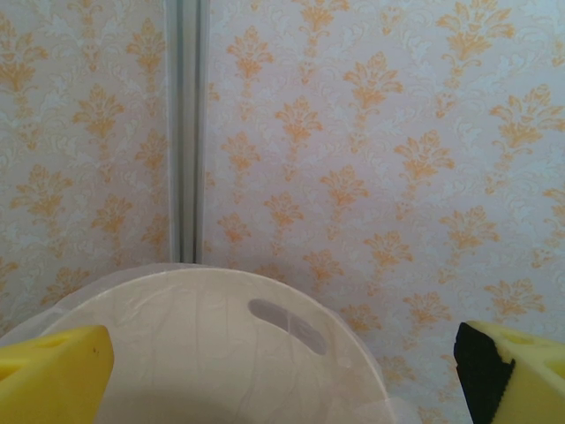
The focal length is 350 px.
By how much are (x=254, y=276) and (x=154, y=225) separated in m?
0.228

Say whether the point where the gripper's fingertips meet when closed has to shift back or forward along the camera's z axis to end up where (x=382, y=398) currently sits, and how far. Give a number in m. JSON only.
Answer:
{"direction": "forward", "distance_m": 0.149}

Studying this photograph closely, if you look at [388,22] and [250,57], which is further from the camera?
[250,57]

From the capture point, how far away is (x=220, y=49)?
40.8 centimetres

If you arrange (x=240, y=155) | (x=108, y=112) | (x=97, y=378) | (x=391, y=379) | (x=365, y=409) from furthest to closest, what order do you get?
(x=391, y=379)
(x=240, y=155)
(x=108, y=112)
(x=365, y=409)
(x=97, y=378)

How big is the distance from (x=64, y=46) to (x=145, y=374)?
0.320 m

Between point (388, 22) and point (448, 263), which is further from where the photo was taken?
point (448, 263)

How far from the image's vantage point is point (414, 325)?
45.3 cm

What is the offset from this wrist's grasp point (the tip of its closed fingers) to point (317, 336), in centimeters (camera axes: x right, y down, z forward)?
(3.5, 7.8, 22.4)

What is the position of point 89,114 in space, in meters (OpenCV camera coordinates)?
(-0.187, -0.098, 0.342)

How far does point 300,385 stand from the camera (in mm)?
348

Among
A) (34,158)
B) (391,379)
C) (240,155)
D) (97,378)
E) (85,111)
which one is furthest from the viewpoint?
(391,379)

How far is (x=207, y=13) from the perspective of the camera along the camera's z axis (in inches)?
15.38

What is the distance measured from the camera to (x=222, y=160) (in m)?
0.480

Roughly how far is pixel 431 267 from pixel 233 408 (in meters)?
0.289

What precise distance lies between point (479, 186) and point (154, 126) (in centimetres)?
37.4

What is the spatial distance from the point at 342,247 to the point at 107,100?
322mm

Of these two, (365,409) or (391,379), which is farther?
(391,379)

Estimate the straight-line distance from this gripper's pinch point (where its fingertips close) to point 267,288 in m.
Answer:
0.244

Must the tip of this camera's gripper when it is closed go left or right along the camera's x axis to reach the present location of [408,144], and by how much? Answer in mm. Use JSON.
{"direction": "right", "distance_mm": 135}

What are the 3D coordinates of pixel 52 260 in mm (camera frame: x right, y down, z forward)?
(-237, 50, 362)

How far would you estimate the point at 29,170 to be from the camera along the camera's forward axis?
308 millimetres

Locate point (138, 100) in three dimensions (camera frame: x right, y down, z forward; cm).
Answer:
(-15.8, -12.7, 39.0)

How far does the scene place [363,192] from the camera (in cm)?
40.7

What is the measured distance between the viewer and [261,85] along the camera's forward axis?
1.330 feet

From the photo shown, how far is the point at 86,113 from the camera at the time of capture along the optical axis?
339mm

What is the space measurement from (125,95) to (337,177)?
0.831 ft
